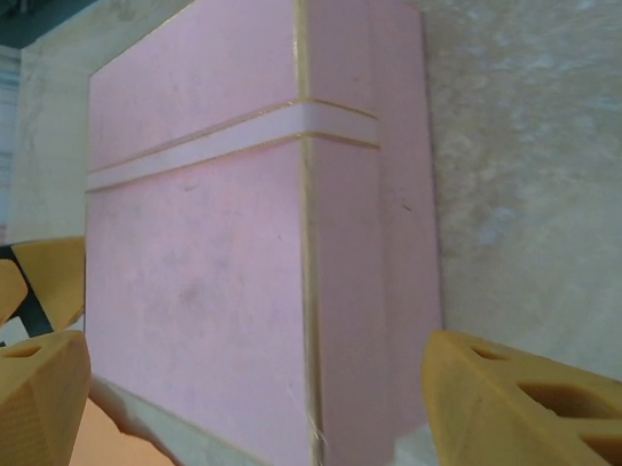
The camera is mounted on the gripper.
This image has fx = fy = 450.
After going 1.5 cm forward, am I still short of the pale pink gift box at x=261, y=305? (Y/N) Y
